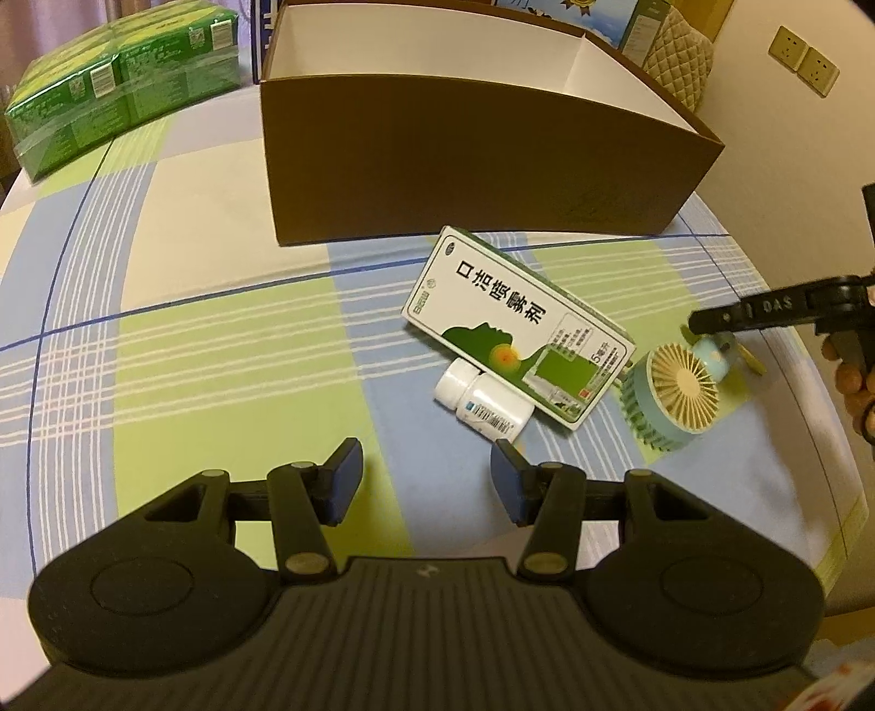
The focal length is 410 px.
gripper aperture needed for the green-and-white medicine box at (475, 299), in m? Around 0.056 metres across.
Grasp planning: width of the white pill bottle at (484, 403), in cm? 2.7 centimetres wide.
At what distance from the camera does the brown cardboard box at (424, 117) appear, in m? Its depth is about 0.193 metres.
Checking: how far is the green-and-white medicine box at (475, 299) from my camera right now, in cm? Depth: 20.6 centimetres.
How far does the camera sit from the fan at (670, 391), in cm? That's 20.7 centimetres.
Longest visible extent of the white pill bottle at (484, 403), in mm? That's around 47 millimetres.
